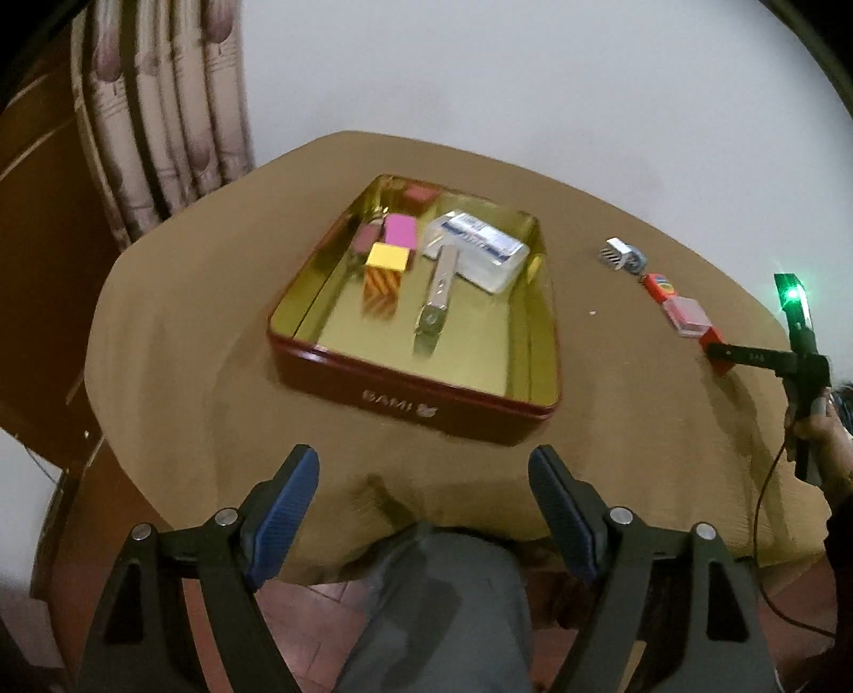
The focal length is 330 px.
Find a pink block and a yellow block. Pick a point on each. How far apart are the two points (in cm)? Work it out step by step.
Pink block: at (400, 231), depth ≈ 28.8 cm
Yellow block: at (388, 256), depth ≈ 24.2 cm
Gap across the image ≈ 4.0 cm
Depth gap = 28.8 − 24.2 = 4.6 cm
Total distance = √(gap across the image² + depth gap²) = √(4.0² + 4.6²) = 6.1 cm
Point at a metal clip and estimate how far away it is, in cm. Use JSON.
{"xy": [439, 290], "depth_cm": 23.1}
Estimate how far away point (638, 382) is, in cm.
24.9
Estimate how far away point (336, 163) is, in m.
0.41
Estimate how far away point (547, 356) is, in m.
0.20
